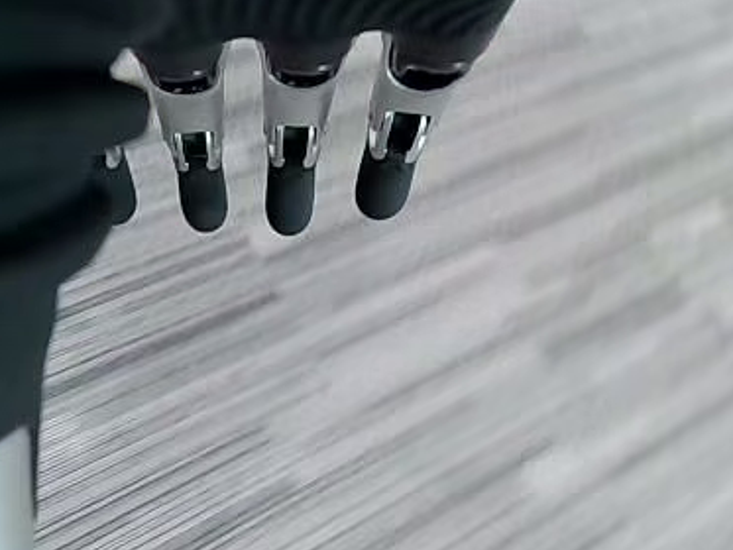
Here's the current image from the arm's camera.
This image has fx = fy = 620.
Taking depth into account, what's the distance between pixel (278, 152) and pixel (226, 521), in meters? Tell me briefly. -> The direct distance between pixel (278, 152) and pixel (226, 521) works out to 0.427 m.
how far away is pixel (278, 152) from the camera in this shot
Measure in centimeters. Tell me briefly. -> From the lens, pixel (278, 152) is about 19.0 cm away.
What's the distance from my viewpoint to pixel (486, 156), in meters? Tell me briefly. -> In this image, the depth of pixel (486, 156) is roughly 0.757 m.
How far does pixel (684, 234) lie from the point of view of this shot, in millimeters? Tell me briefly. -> In this image, the depth of pixel (684, 234) is roughly 806 mm.
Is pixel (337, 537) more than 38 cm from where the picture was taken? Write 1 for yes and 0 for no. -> 1
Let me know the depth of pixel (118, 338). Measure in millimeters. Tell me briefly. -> In camera coordinates, pixel (118, 338) has a depth of 541 mm.
